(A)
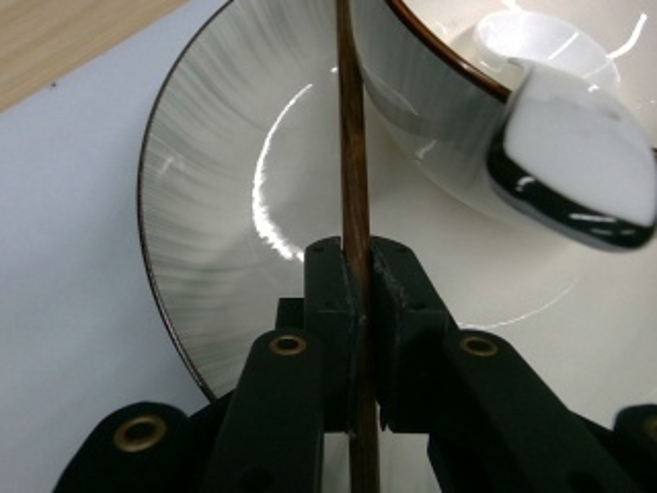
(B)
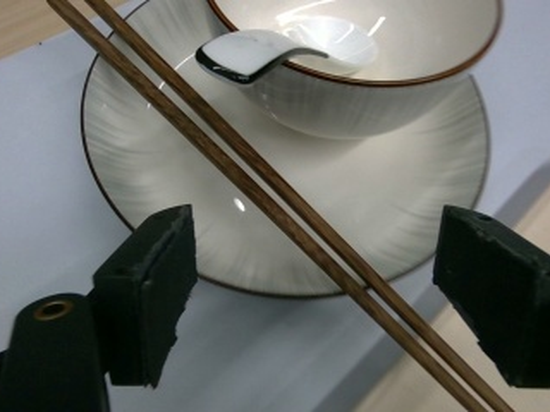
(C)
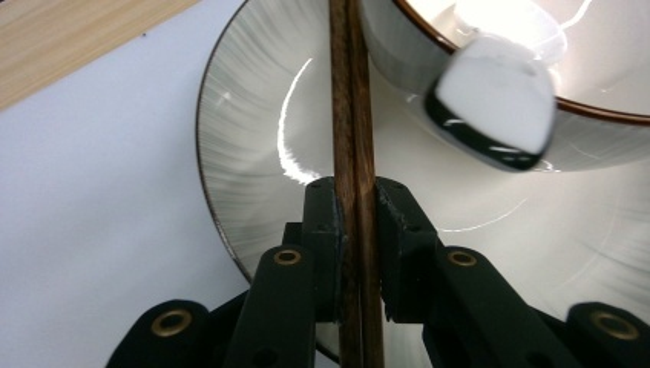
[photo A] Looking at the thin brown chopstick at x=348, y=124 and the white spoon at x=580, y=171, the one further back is the thin brown chopstick.
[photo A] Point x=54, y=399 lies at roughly 11.9 cm from the camera.
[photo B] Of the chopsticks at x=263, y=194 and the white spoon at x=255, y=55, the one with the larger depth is the chopsticks.
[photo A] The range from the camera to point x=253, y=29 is 13.7 cm.
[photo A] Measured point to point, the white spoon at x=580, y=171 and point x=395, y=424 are 5.1 cm apart.
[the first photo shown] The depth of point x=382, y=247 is 9.6 cm.
